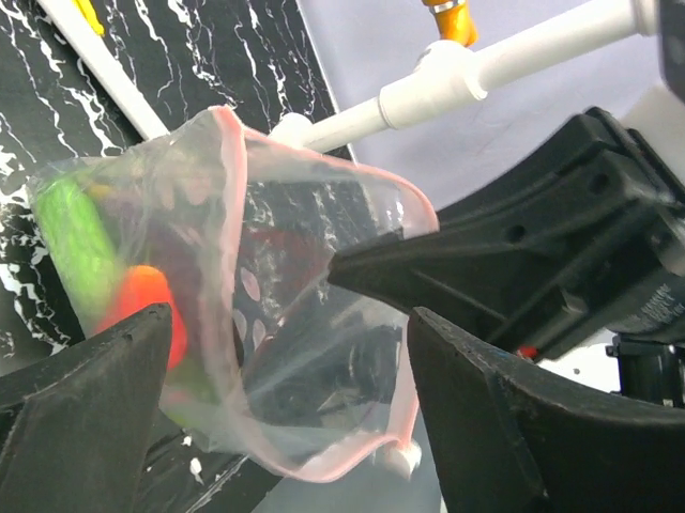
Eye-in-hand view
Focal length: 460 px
Prompt: Which is the far one, pixel (103, 426) or pixel (215, 25)?
Response: Pixel (215, 25)

Prompt: Between pixel (642, 204) and pixel (42, 454), which is nearer the lens?
Response: Pixel (42, 454)

Prompt: pixel (67, 307) or pixel (455, 377) nearer to camera
Response: Pixel (455, 377)

Prompt: How far is pixel (215, 25) away from pixel (455, 377) (cm)?
Response: 59.5cm

Prompt: Give the depth of pixel (111, 71) relative to the camera. Use cm.
Response: 42.7cm

Prompt: What distance is there between pixel (67, 307) and pixel (42, 454) (cm)?
Response: 36.8cm

